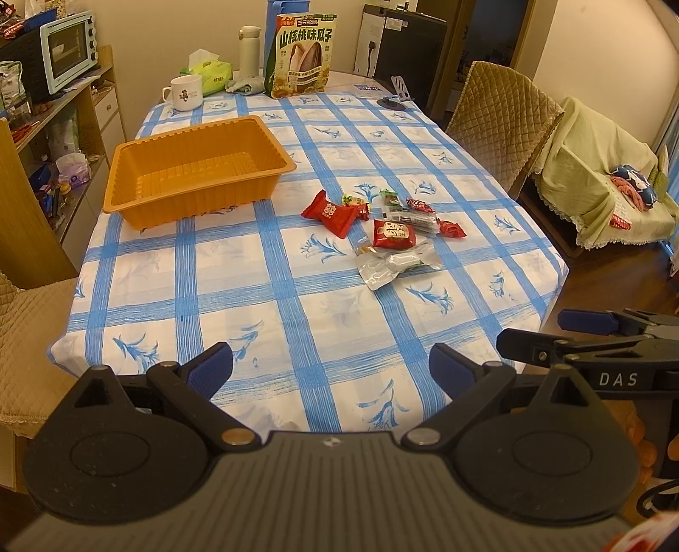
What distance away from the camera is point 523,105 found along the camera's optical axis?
2.801 ft

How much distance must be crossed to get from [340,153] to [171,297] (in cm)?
42.4

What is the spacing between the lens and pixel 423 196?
1.768 feet

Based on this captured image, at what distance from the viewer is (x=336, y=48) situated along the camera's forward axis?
4.280 feet

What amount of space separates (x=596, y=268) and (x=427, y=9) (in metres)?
2.697

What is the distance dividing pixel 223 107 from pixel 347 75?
0.547m

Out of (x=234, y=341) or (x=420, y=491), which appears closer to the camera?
(x=420, y=491)

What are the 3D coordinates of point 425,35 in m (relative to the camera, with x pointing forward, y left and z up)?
(1.049, -0.409, 1.004)

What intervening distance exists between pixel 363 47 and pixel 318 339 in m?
1.448

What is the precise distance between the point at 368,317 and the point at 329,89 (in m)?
0.807

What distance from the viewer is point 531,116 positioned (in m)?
0.838

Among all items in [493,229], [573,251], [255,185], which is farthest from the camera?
[573,251]

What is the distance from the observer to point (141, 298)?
33.2 cm

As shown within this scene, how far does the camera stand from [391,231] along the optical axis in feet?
1.381

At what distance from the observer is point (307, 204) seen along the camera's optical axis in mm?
479

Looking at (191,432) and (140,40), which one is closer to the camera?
(191,432)

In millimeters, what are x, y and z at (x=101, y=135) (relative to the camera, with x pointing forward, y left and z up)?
(1026, 1011, 586)

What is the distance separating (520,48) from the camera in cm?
156.1

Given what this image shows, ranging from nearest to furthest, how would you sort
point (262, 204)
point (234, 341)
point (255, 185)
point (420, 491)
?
1. point (420, 491)
2. point (234, 341)
3. point (255, 185)
4. point (262, 204)

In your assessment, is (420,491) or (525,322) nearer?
(420,491)

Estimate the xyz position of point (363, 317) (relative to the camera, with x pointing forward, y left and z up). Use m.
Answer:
(0.359, -0.037, -0.056)

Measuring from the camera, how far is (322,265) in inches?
15.87

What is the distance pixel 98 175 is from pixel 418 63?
1.470m
